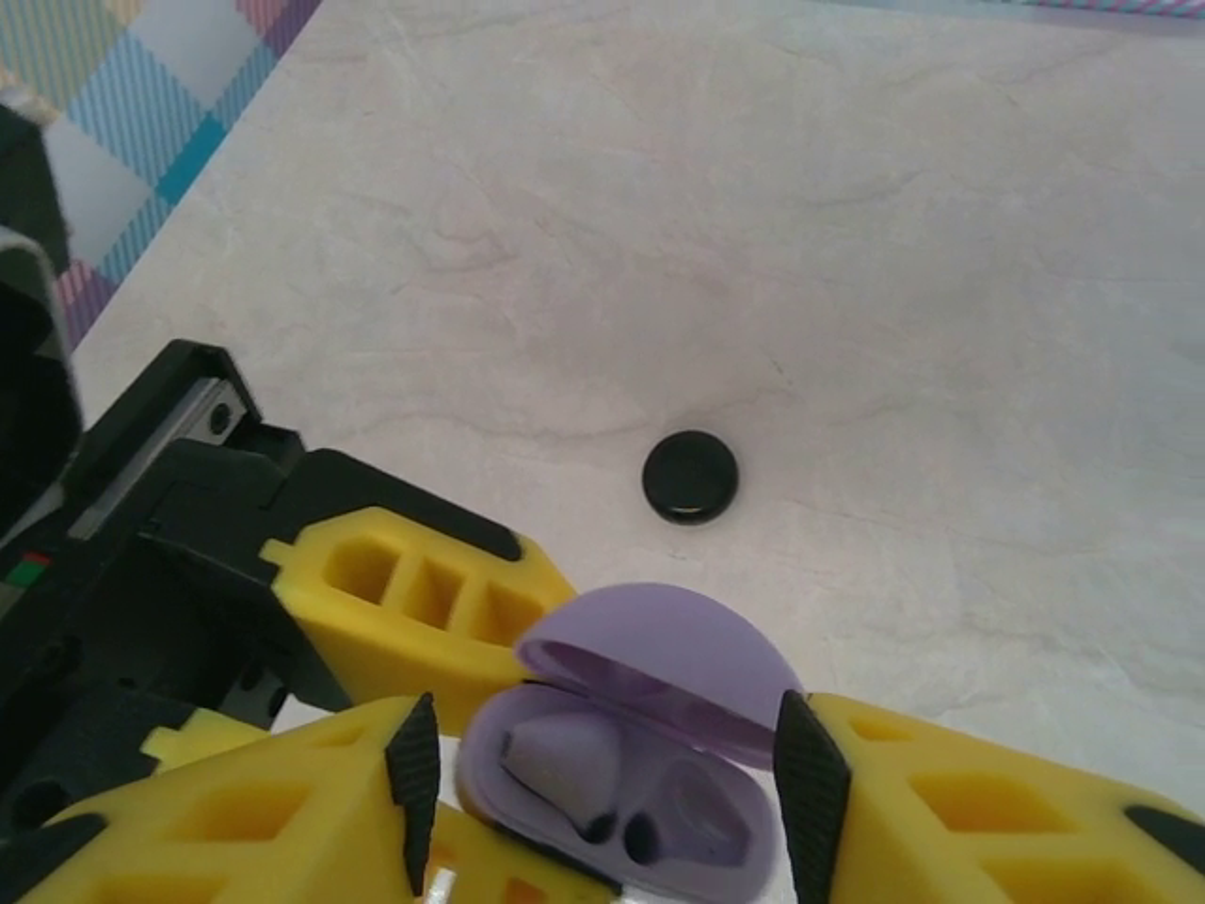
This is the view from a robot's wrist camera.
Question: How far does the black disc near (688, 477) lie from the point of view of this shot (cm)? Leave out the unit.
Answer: 37.3

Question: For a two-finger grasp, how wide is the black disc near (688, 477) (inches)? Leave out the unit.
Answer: 1.9

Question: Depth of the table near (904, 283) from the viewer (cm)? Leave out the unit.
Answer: 39.4

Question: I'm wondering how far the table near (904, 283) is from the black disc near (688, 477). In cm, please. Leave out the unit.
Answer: 15.9

